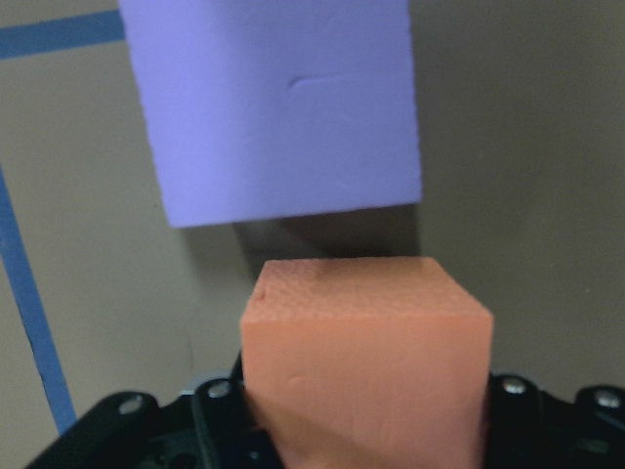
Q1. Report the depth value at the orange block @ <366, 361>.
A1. 10.8 centimeters

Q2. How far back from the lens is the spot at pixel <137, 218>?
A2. 16.2 centimeters

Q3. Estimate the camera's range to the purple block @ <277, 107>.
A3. 9.7 centimeters

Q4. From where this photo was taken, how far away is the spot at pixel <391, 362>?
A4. 10.9 centimeters

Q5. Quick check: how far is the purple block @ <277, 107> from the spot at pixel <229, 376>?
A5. 6.7 centimeters

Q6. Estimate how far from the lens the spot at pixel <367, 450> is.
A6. 11.3 centimeters

